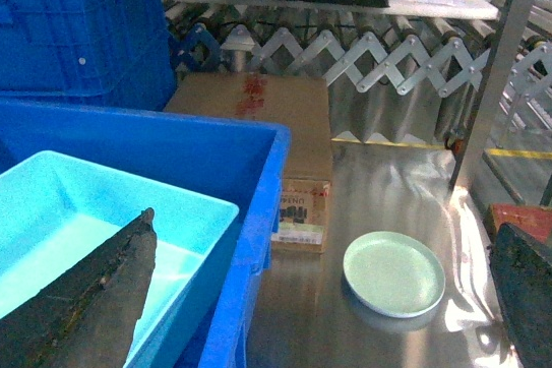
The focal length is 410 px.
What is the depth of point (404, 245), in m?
0.828
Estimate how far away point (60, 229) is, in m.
0.583
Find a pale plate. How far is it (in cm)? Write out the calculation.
Position in the image: (395, 271)
Endpoints: (343, 258), (444, 292)
Span in pixels = √((444 - 343)² + (292 - 258)²) = 107 px
True span ≈ 18.8 cm
Distance from the camera = focal length × true span / span in pixels = 410 × 18.8 / 107 = 72.0 cm
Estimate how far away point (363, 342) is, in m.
0.657
